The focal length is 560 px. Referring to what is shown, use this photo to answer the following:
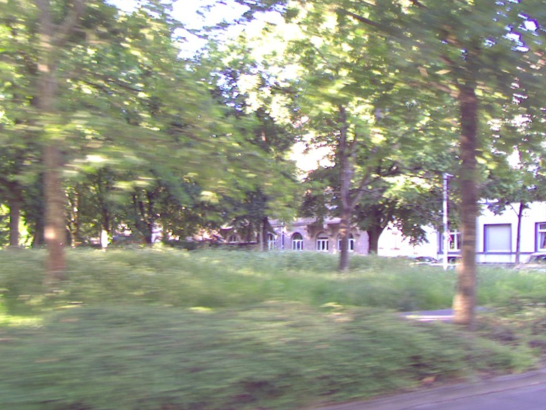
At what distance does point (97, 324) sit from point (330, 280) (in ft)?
30.8

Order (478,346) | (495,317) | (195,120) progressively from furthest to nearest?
(195,120)
(495,317)
(478,346)

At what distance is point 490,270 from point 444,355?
12987mm

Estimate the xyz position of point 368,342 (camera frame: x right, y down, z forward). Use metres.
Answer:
(1.02, 1.41, 5.98)

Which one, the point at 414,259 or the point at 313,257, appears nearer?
the point at 414,259

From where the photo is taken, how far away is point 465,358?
7.05 meters

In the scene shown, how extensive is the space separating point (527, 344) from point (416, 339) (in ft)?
9.61

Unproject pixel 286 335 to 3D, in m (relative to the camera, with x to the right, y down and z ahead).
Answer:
(0.13, 1.28, 5.65)

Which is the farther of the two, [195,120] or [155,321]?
[195,120]

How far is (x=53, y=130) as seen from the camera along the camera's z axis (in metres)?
8.93

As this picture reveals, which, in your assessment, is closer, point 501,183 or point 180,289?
point 180,289

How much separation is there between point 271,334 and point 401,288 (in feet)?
30.2

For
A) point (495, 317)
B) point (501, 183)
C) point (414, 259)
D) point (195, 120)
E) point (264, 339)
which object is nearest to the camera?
point (264, 339)

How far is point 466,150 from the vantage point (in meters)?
9.16

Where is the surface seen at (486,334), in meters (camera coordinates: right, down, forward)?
(3.29, 1.93, 8.84)

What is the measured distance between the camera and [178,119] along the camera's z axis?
40.3 ft

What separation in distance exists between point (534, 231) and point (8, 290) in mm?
40459

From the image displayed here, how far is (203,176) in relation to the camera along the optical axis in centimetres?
939

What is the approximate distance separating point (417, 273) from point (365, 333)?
11.3 m

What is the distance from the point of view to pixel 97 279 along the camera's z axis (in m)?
10.7

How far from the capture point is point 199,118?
432 inches

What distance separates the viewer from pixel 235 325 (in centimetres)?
564

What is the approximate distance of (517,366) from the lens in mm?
7301
